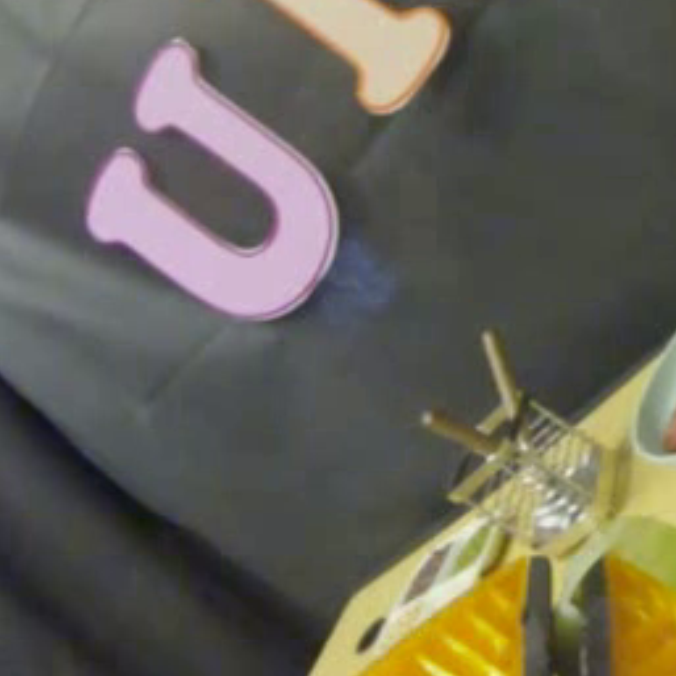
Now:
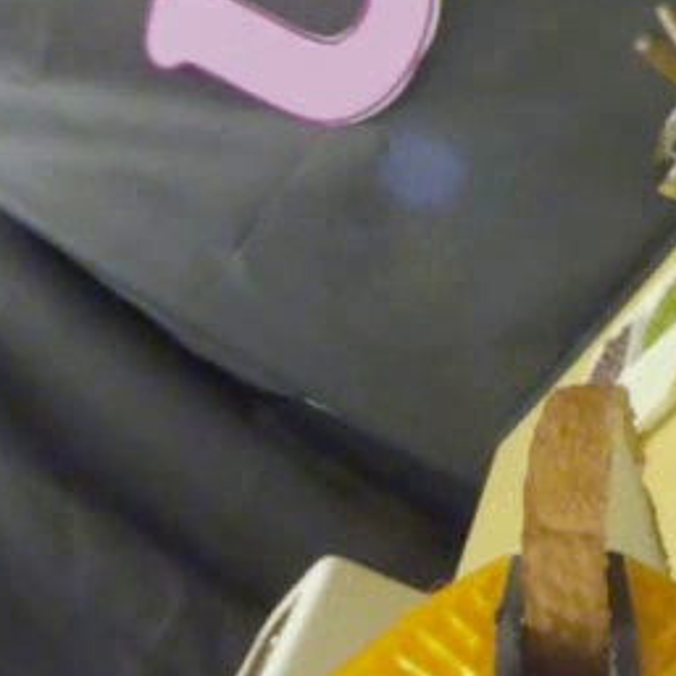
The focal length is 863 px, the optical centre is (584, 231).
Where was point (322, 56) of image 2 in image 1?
[234, 263]
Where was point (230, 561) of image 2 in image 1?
[116, 653]
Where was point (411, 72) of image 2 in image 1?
[307, 292]
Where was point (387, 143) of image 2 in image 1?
[283, 343]
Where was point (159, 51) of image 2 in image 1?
[97, 227]
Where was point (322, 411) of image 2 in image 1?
[204, 546]
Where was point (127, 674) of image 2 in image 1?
out of view
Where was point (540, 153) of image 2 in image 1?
[408, 375]
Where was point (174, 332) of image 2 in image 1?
[86, 460]
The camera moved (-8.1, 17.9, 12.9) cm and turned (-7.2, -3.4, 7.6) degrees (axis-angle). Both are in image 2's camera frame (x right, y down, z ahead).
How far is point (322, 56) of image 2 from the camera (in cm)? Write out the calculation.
Same point in image 1: (234, 263)
Lens distortion: too large to triangulate
Depth ≈ 84.6 cm
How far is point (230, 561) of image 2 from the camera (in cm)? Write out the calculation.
Same point in image 1: (116, 653)
Lens distortion: too large to triangulate
Depth ≈ 82.6 cm
